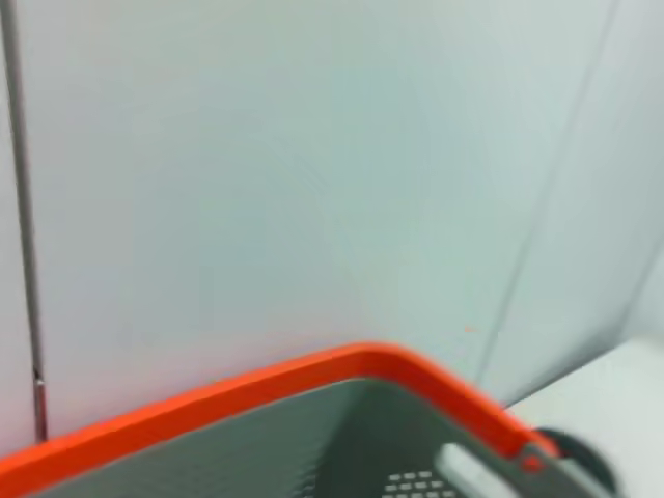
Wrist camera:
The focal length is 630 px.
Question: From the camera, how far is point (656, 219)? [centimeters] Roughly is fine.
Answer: About 77 cm.

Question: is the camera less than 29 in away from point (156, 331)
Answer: yes

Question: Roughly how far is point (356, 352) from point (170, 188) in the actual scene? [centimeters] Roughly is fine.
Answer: Roughly 18 cm.

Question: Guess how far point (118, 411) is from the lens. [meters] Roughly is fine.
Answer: 0.35 m.

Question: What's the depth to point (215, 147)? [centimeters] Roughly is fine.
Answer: The camera is 30 cm from point (215, 147).

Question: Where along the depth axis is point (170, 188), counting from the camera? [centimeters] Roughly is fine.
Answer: I'd say 30 cm.

